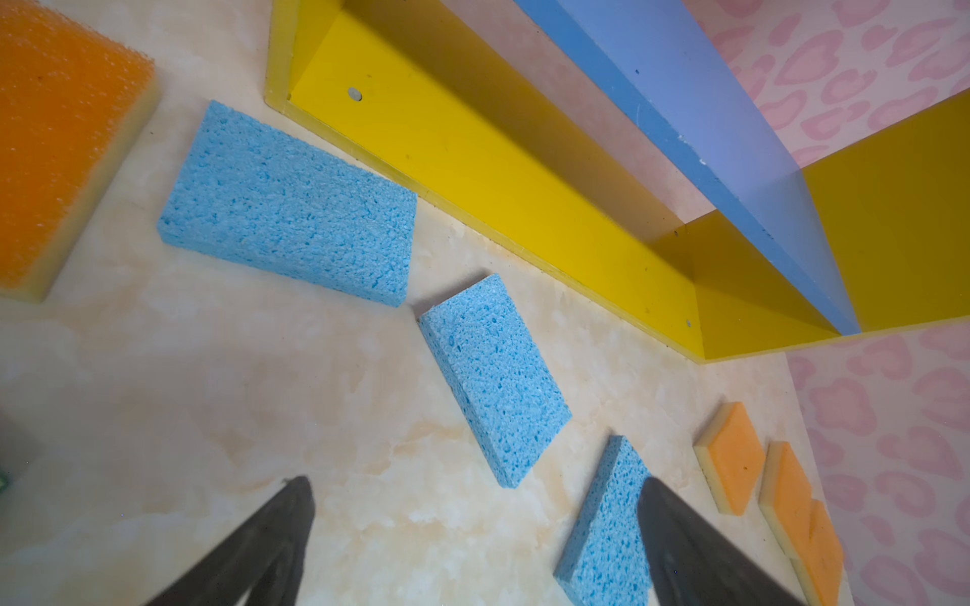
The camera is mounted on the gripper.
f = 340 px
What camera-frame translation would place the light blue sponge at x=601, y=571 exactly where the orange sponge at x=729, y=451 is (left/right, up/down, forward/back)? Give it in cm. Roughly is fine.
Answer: 19 centimetres right / 2 centimetres up / 13 centimetres forward.
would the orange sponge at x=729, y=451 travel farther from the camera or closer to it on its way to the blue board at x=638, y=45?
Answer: Closer.
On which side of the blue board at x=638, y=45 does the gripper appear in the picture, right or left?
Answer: Left.
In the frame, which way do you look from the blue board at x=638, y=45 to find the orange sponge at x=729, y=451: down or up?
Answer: Down.
